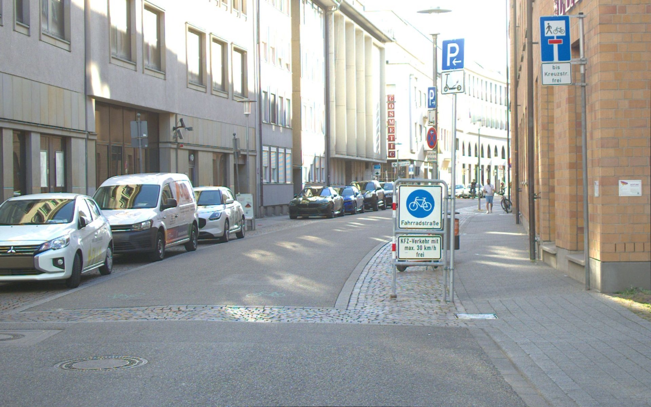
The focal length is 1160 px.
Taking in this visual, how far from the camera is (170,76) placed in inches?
1459

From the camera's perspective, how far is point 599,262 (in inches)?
636

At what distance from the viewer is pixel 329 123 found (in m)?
64.4

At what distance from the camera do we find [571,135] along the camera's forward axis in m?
18.8

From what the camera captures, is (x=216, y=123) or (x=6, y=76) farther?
(x=216, y=123)

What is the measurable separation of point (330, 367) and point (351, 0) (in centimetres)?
5847

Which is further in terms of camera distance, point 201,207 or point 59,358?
point 201,207

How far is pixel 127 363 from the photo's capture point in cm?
982

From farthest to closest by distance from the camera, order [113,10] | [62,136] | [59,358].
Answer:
[113,10] → [62,136] → [59,358]

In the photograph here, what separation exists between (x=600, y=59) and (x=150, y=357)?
8.62 m

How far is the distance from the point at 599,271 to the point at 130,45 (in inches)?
812

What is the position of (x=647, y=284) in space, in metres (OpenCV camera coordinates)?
(4.29, 1.12, 15.36)

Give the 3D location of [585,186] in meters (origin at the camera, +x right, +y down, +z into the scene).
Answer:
(4.05, -0.21, 18.00)

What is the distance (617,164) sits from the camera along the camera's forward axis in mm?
15386

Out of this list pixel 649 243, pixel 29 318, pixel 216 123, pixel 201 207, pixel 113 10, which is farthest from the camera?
pixel 216 123

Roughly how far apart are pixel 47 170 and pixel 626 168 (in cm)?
1548

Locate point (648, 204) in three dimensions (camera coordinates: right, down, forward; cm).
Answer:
(429, 7, 1534)

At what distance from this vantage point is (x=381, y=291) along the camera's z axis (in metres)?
16.5

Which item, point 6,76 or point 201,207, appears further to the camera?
point 201,207

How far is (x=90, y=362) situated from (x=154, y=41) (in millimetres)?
26314

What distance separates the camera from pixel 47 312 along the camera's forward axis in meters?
14.7

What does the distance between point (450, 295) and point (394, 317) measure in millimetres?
2614

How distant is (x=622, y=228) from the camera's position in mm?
15389
